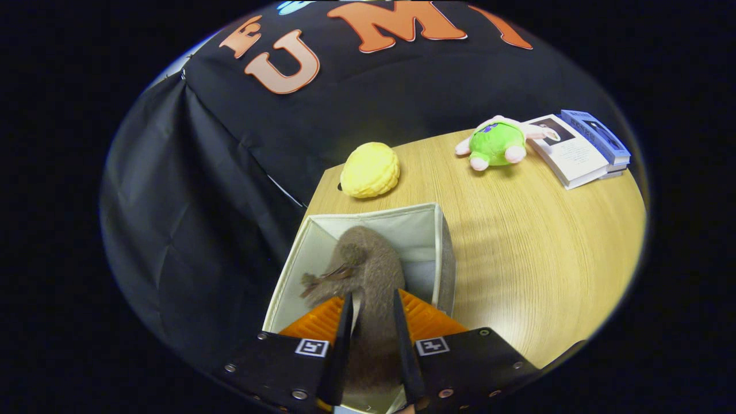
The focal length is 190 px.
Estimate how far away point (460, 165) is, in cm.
42.5
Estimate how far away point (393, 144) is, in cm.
68.9
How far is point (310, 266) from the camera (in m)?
0.26
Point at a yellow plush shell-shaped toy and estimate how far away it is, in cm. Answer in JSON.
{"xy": [370, 168], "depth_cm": 42.2}
